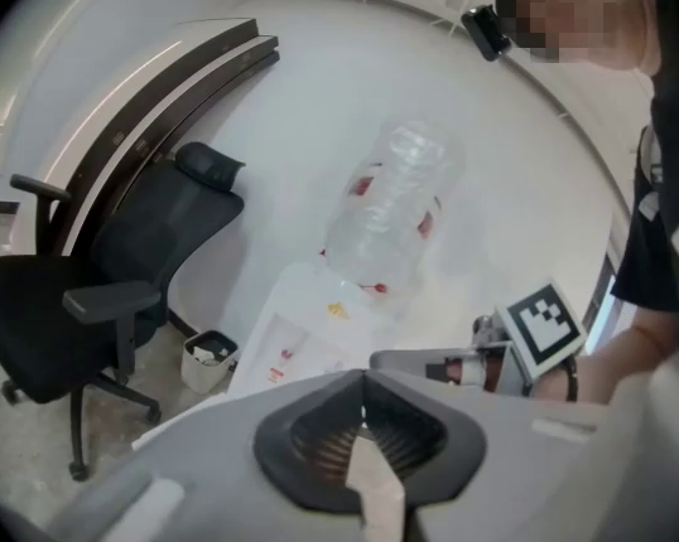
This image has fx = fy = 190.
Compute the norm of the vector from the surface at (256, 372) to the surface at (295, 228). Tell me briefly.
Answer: About 587 mm.
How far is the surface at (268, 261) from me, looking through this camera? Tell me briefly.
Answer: Depth: 833 mm.
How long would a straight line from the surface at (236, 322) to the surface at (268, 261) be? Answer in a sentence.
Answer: They're about 348 mm apart.
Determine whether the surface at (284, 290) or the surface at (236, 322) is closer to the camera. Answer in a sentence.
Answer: The nearer one is the surface at (284, 290).
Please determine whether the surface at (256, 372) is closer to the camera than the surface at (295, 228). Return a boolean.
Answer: True
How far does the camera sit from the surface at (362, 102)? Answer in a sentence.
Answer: I'd estimate 764 mm.
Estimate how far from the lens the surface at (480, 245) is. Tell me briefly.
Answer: Approximately 780 mm.
